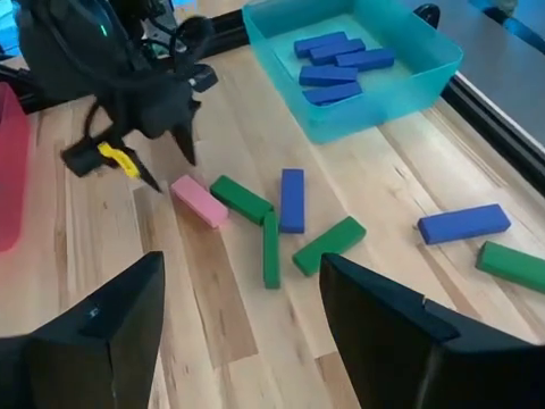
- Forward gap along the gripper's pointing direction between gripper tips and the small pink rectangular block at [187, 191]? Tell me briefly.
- About 12.2 inches.
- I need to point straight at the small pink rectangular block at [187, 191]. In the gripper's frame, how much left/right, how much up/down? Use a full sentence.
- The gripper should go 1.9 inches to the left and 3.1 inches down.
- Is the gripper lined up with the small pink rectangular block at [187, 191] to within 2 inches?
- No.
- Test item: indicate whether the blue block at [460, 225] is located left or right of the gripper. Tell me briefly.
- Right, I think.
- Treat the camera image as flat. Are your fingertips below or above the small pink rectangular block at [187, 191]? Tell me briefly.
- The fingertips appear below the small pink rectangular block at [187, 191] in the camera image.
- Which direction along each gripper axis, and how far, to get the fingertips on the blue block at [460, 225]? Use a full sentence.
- It's 8.6 inches to the right, 3.4 inches down and 8.9 inches forward.
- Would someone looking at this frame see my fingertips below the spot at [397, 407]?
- No.
